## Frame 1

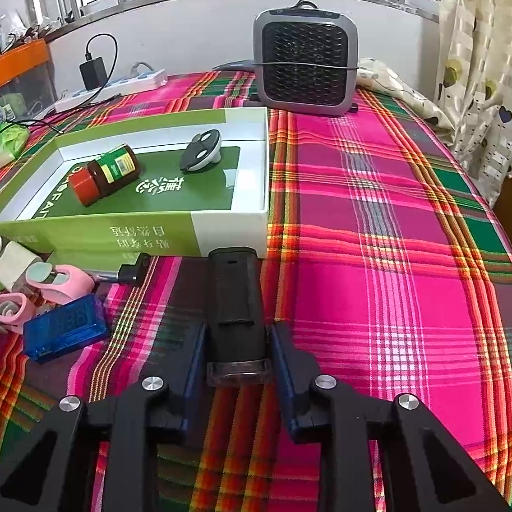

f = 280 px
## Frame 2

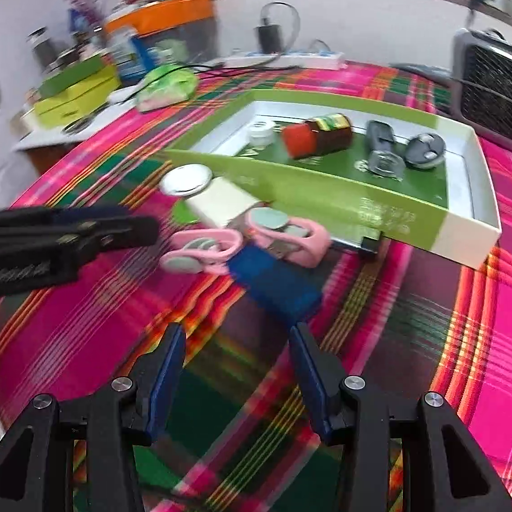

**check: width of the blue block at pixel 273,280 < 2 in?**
Yes.

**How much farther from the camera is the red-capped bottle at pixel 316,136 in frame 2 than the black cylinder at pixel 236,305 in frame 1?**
3.2 in.

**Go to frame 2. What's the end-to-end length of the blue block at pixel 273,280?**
Around 2.0 in.

